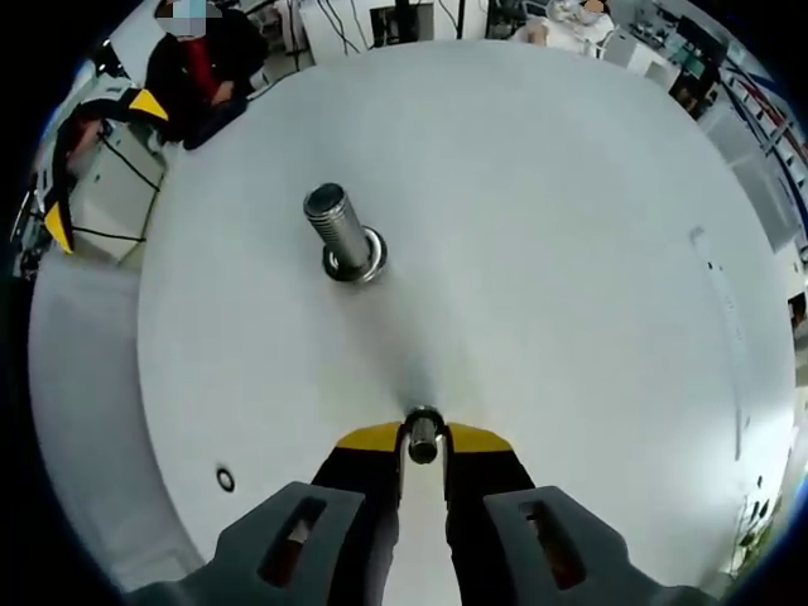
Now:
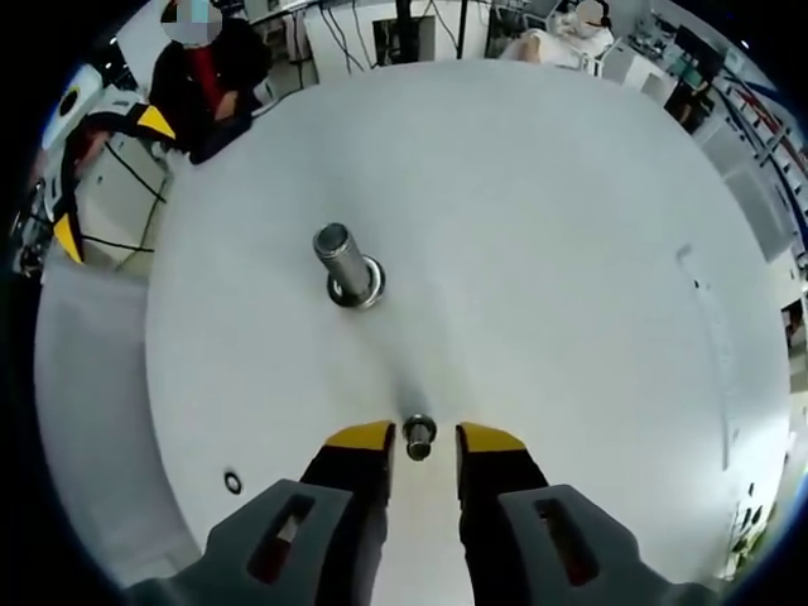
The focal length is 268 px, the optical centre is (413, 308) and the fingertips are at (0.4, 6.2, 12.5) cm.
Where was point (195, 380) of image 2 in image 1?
[186, 370]
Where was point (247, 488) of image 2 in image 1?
[239, 485]
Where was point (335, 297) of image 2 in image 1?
[331, 271]
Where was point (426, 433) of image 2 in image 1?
[432, 427]
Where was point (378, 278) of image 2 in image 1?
[378, 250]
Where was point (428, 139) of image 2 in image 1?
[430, 114]
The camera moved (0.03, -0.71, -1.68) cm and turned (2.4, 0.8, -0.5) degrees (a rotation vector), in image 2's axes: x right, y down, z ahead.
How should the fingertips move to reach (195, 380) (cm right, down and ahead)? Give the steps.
Same point in image 1: (186, 370)
Lens distortion: too large to triangulate
Depth by eye ≈ 16.2 cm
Right of the camera ≈ -18.2 cm
Down from the camera ≈ 6.0 cm
Offset = (right, down, depth) - fingertips = (-18.2, 6.0, 16.2) - (0.4, 6.2, 12.5) = (-18.6, -0.2, 3.7) cm
Between the fingers? no
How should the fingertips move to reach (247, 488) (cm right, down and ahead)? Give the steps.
Same point in image 1: (239, 485)
Lens distortion: too large to triangulate
Depth by eye ≈ 13.6 cm
Right of the camera ≈ -12.3 cm
Down from the camera ≈ 13.4 cm
Offset = (right, down, depth) - fingertips = (-12.3, 13.4, 13.6) - (0.4, 6.2, 12.5) = (-12.7, 7.2, 1.1) cm
Between the fingers? no
